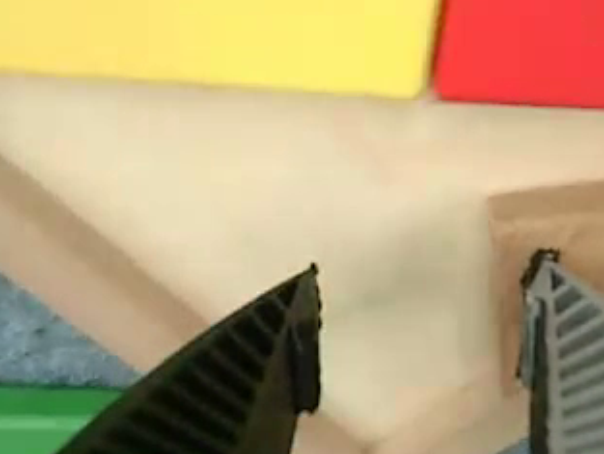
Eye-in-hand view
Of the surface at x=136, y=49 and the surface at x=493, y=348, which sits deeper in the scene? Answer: the surface at x=493, y=348
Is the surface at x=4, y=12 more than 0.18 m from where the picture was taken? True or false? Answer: false
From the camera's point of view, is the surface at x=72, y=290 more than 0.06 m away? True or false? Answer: true
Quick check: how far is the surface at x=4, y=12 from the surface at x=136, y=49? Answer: ~0.015 m
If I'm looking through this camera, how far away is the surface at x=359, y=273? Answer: ~0.132 m
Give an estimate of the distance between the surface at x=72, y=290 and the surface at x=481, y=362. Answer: ~0.064 m
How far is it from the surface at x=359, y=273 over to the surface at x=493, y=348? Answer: ~0.026 m
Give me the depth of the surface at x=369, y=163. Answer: ~0.121 m
